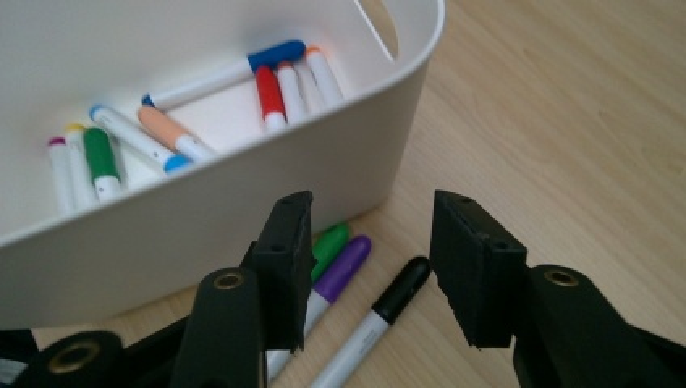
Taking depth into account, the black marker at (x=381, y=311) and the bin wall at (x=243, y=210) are 11.1 centimeters apart.
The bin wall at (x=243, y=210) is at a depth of 14.7 centimeters.
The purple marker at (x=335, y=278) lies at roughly 21.7 centimeters from the camera.
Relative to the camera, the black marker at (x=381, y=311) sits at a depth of 21.1 centimeters.
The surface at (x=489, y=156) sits 25.6 centimeters from the camera.
